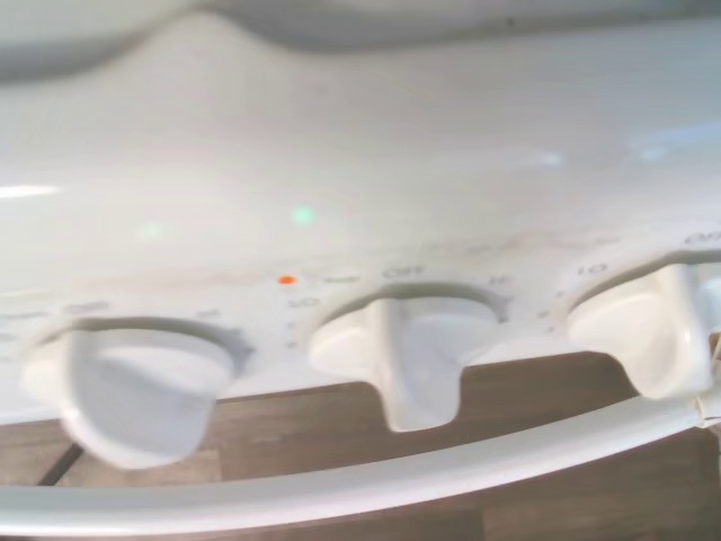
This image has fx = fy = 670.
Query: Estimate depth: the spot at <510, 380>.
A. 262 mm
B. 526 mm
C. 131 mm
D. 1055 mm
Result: D
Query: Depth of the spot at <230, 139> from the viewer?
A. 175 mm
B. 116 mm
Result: B
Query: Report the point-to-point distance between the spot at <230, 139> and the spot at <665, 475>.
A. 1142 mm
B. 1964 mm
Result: A
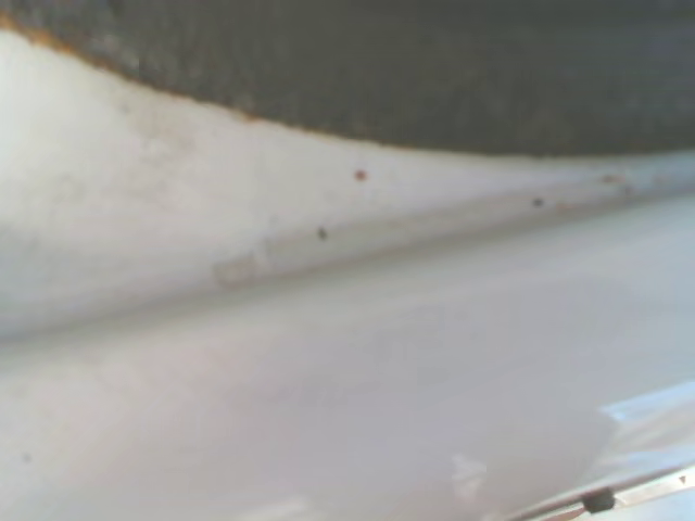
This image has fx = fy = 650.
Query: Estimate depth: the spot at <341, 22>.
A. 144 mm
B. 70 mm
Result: B
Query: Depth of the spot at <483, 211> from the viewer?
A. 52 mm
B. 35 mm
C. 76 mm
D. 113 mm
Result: C
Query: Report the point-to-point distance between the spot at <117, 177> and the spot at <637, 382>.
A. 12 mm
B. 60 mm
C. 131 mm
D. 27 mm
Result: B
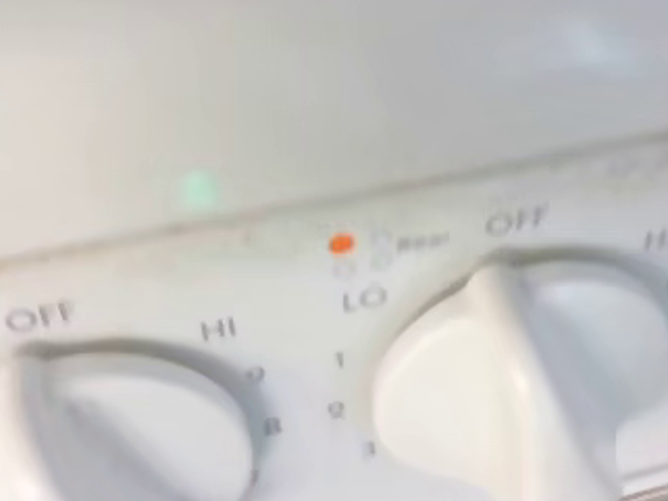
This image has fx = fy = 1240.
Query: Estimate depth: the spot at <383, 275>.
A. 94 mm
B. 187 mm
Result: B
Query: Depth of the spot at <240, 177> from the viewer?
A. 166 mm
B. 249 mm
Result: A
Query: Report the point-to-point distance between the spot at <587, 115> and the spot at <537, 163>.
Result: 10 mm
